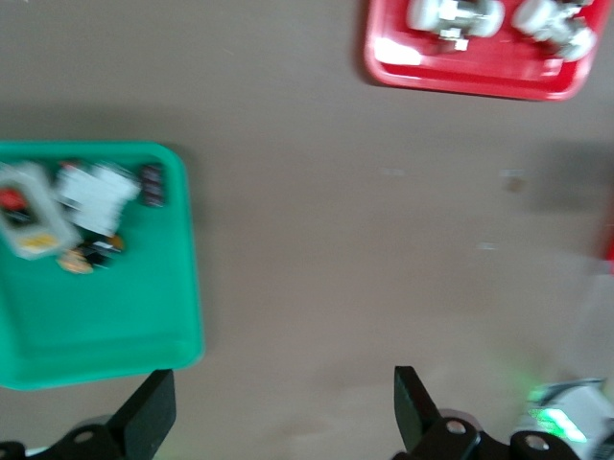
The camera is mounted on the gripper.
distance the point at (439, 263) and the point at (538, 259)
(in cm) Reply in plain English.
Measured point to point, the point at (439, 263) and the point at (538, 259) are 21 centimetres apart.
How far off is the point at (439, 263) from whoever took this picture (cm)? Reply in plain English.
From the lens, the point at (439, 263) is about 64 centimetres away.
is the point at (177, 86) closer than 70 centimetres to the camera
yes
